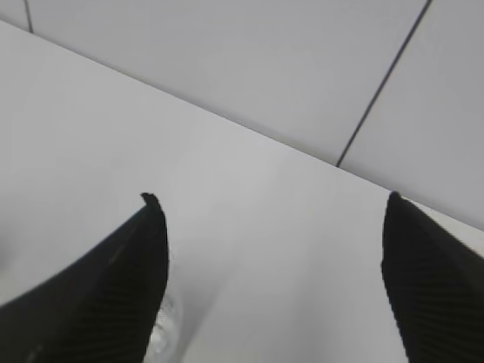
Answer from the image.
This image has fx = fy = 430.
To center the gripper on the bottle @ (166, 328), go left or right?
Left
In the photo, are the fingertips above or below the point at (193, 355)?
Above
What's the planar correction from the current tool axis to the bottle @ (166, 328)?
8.2 centimeters left, 19.8 centimeters down
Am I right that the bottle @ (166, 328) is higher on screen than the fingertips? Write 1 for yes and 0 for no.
0
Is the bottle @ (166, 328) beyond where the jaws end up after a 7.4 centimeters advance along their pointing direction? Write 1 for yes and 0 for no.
1
